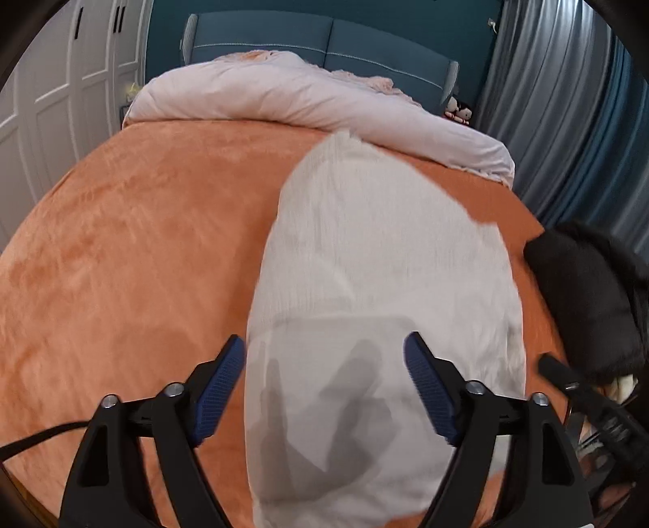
Using depth, how far is pixel (216, 302) from pixel (159, 327)? Use millimeters.
Answer: Roughly 74 millimetres.
Can you tell how far pixel (507, 153) is from the camera? Use millimeters.
Answer: Roughly 904 millimetres.
Pixel (476, 103): how much farther than pixel (164, 402)? Use millimeters.
Answer: Roughly 1469 millimetres.
Quick one: pixel (216, 302) or pixel (151, 220), which is farther out from the camera?
Answer: Pixel (151, 220).
